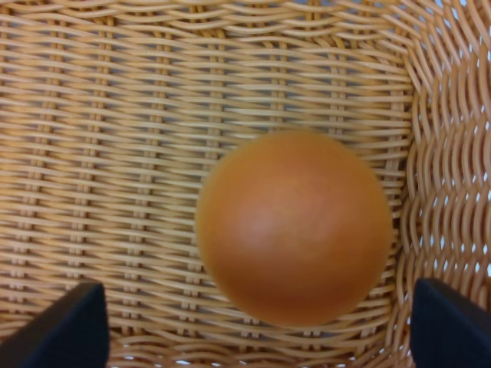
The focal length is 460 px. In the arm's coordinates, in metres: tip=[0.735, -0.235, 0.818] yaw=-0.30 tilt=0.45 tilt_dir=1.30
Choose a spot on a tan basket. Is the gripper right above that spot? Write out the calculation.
Tan basket: at (115, 115)
Where the gripper would land: (258, 272)
Error right in the picture ≈ -0.060 m
Error up in the picture ≈ 0.066 m
Picture right, in the arm's axes = (cos(yaw), sin(yaw)) = (cos(-0.30), sin(-0.30)) = (0.955, -0.296)
Picture up, in the arm's axes = (-sin(yaw), cos(yaw)) = (0.296, 0.955)
Move = error right × picture right + error up × picture up = -0.060 × (0.955, -0.296) + 0.066 × (0.296, 0.955) = (-0.038, 0.081) m
Goal = tip + move = (0.735, -0.235) + (-0.038, 0.081) = (0.697, -0.154) m
Length of the move = √((-0.038)² + 0.081²) = 0.089 m
Lined up (within 0.02 m)? 0.089 ≥ 0.02, so no
